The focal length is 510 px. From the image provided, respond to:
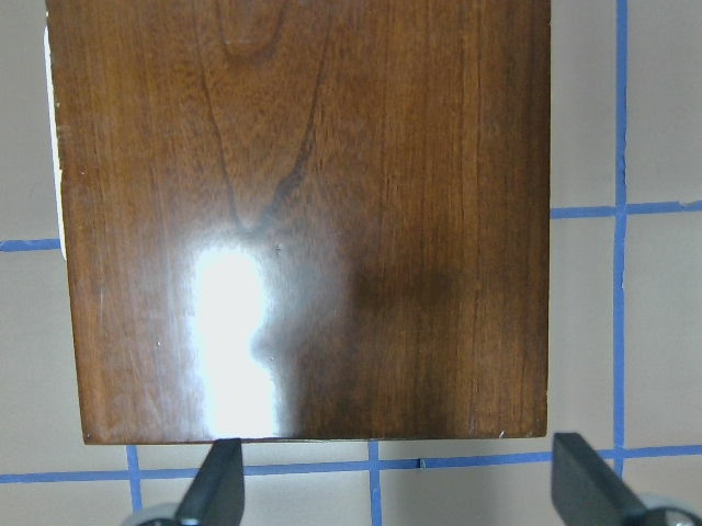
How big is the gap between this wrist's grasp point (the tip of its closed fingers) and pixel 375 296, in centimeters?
12.4

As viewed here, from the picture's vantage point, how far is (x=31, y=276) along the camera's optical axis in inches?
19.64

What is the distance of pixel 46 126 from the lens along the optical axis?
0.482 m

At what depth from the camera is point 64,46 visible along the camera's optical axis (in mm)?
263

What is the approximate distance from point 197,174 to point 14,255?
34.1cm

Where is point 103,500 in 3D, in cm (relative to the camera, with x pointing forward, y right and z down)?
(52.3, -26.1, 24.7)

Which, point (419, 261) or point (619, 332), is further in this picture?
point (619, 332)

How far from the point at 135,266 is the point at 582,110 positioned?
41.8cm

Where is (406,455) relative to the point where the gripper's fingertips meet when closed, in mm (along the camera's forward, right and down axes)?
(356, 40, 139)

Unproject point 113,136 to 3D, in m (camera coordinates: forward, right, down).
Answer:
(0.268, -0.128, -0.067)

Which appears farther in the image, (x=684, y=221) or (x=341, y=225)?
(x=684, y=221)

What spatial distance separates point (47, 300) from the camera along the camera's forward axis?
0.501 meters

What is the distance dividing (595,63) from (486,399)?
36.0cm

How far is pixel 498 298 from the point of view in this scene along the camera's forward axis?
0.277m

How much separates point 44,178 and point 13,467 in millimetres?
301

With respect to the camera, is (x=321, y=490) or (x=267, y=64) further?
(x=321, y=490)

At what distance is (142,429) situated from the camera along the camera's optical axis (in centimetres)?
28.6

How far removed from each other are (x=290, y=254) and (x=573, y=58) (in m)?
0.363

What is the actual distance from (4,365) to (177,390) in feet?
1.123

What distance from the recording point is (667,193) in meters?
0.485

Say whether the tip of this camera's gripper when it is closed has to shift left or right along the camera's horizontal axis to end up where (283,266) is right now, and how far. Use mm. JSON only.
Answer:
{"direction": "left", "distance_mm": 51}

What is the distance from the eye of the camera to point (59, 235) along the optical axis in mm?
493

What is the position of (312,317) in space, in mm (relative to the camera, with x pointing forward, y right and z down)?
(279, -24, 30)

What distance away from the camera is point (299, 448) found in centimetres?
51.7

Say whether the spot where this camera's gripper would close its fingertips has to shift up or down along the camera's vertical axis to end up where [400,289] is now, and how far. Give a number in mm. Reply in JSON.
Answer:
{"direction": "up", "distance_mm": 43}
